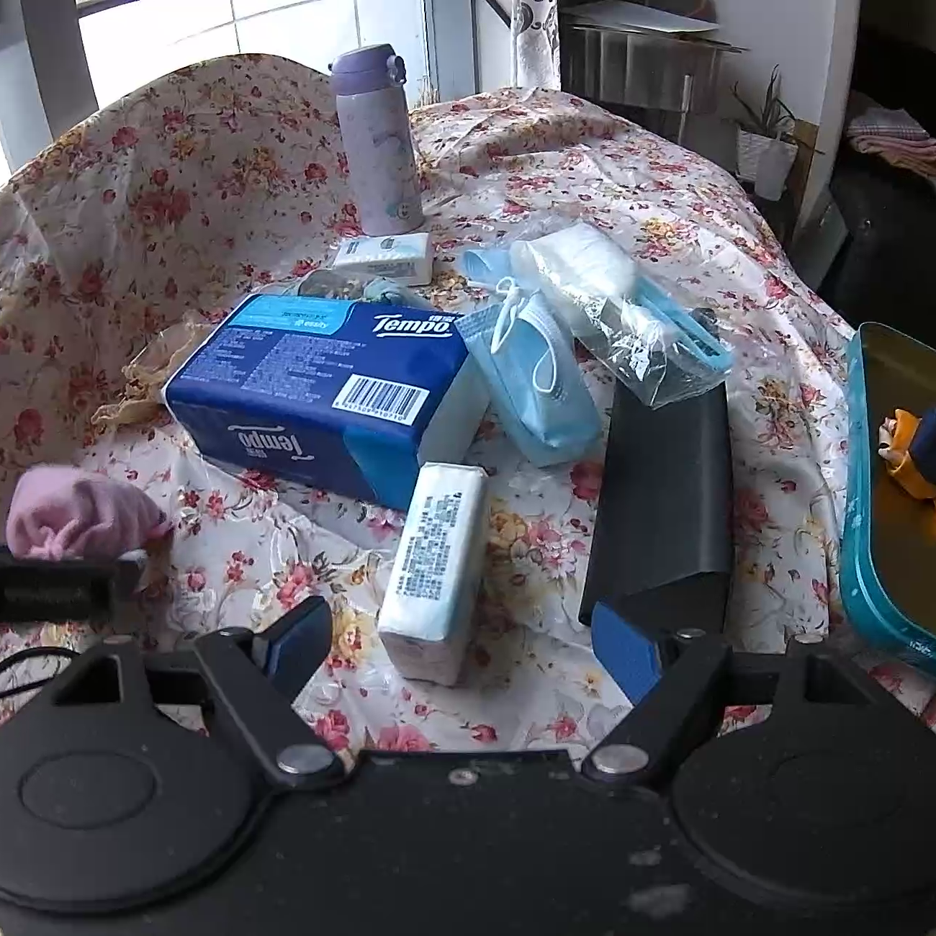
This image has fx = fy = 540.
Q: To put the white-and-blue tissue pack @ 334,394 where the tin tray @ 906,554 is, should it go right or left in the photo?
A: Right.
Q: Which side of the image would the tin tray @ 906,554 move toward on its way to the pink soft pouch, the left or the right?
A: Left.
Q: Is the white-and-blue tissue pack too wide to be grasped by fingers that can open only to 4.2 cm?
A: Yes.
